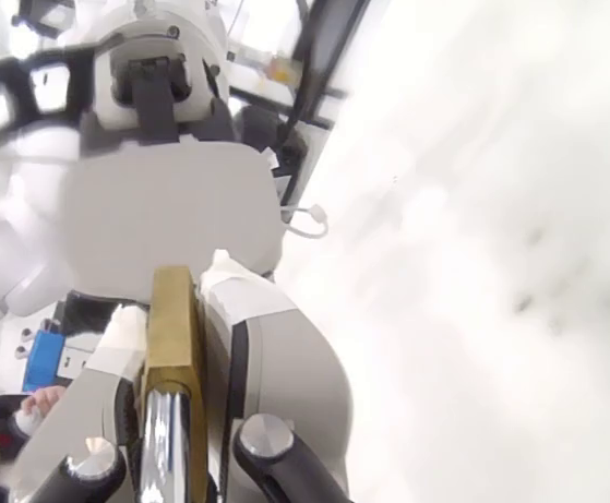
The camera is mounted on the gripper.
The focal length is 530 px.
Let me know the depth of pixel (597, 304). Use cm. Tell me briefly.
Close to 24.1 cm.

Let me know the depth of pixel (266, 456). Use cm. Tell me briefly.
Close to 7.7 cm.

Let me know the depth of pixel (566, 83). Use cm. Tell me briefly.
Close to 29.9 cm.

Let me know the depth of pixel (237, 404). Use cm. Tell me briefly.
Close to 9.0 cm.

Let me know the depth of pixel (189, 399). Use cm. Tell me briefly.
Close to 8.6 cm.

